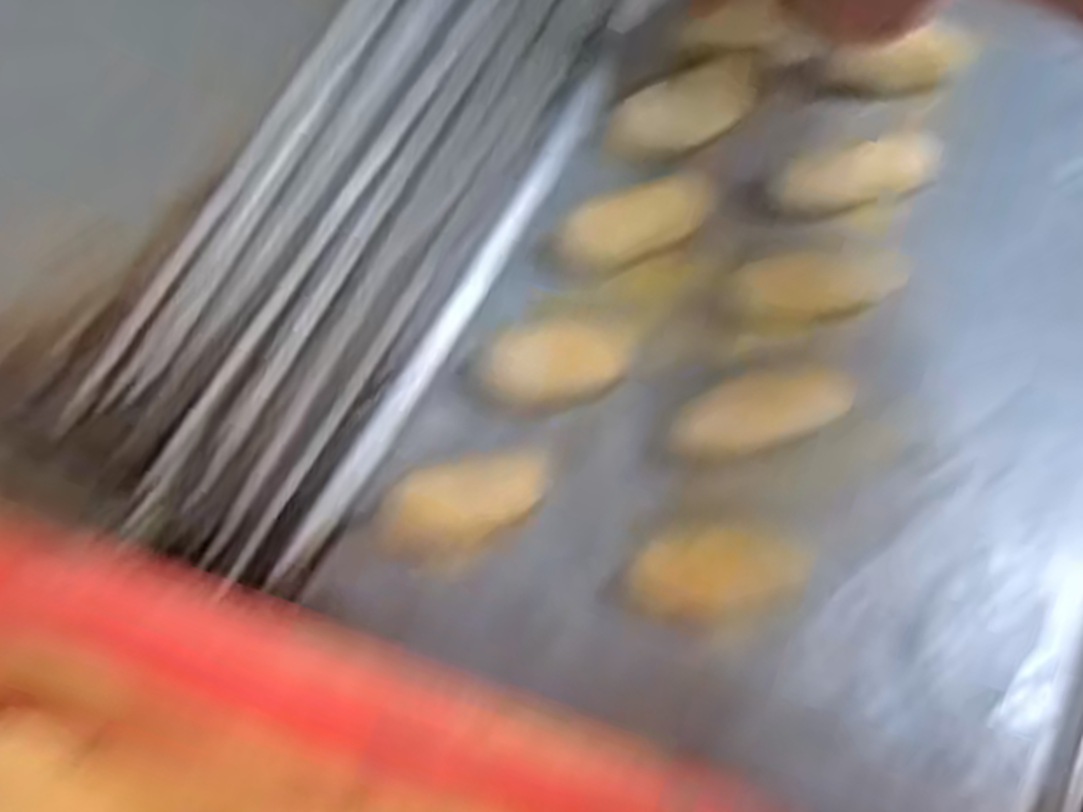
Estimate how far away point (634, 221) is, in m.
0.619
